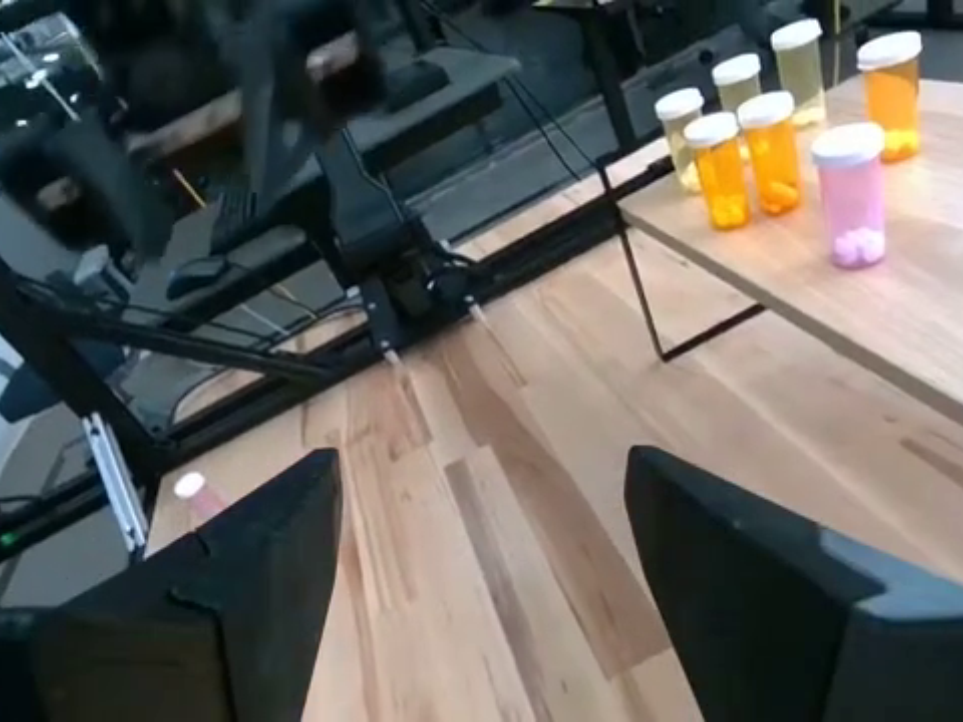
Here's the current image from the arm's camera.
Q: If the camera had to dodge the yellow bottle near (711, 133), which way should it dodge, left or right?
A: left
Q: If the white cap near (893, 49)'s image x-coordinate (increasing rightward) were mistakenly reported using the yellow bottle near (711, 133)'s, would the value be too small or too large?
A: too small
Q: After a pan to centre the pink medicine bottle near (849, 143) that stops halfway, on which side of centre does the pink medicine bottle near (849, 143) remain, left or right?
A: right
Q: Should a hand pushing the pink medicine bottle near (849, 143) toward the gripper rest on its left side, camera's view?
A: no
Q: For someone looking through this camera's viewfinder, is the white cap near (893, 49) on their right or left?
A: right
